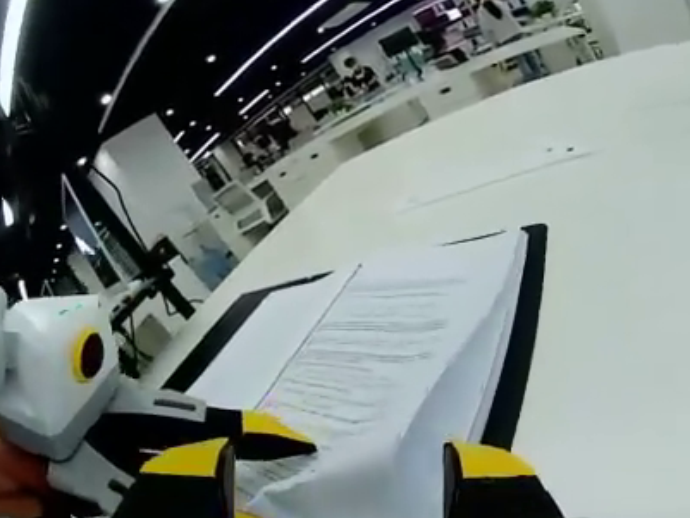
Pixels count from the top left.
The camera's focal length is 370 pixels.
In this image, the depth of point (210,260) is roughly 3.986 meters.
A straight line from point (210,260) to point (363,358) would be 4.039 meters long.
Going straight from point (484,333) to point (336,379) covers 0.110 meters.
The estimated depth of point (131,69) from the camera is 3.025 meters.
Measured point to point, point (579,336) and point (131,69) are 4.271 meters apart.
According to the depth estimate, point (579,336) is 0.171 meters from the camera.
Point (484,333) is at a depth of 0.209 meters.
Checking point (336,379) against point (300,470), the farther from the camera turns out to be point (336,379).
